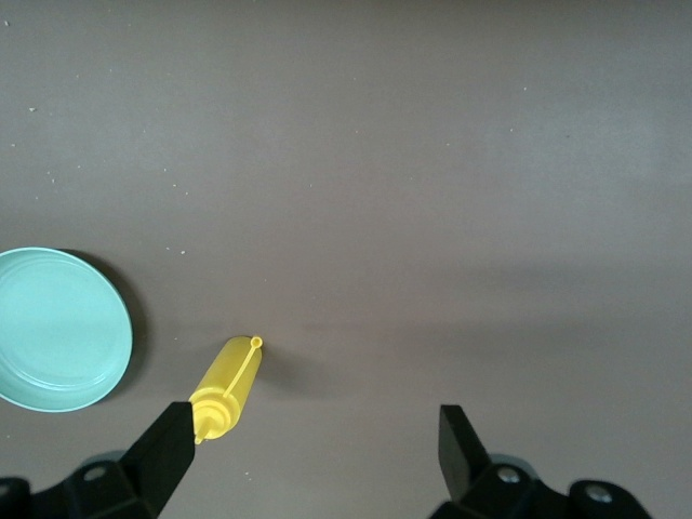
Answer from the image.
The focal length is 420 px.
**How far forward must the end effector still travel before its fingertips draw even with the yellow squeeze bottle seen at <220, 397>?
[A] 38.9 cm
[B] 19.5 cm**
[B] 19.5 cm

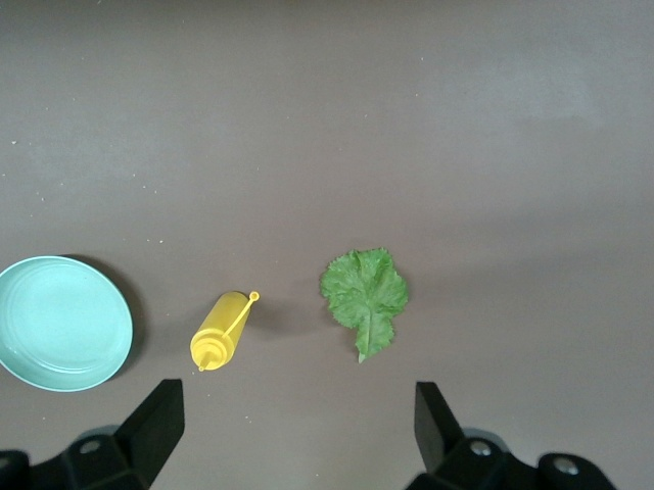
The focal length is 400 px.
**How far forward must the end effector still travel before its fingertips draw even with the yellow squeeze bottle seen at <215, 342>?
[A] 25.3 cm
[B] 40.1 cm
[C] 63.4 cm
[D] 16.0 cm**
[A] 25.3 cm

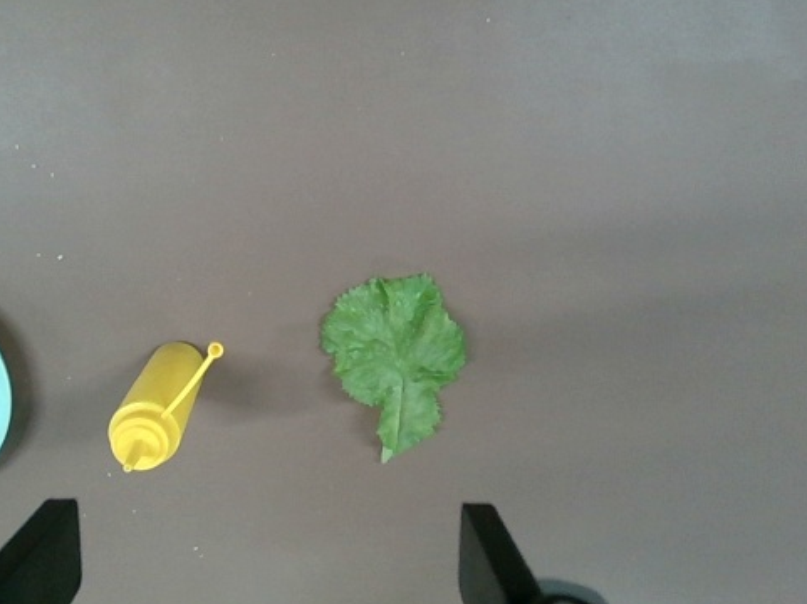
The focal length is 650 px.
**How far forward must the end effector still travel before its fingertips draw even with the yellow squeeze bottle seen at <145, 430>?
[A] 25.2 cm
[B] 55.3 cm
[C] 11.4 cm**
[A] 25.2 cm

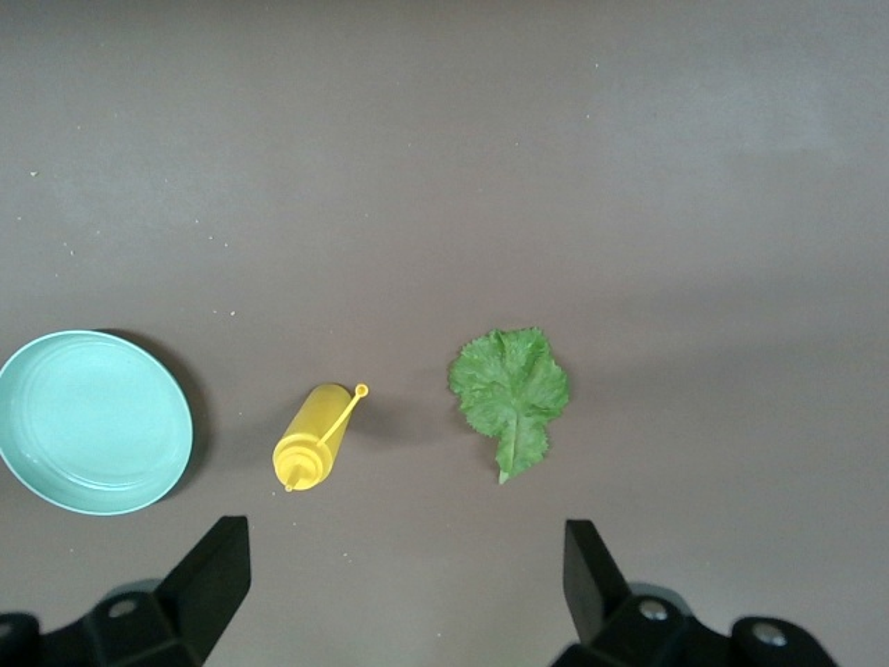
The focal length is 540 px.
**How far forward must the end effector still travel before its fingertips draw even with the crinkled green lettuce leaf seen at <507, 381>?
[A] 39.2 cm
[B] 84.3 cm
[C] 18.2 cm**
[A] 39.2 cm

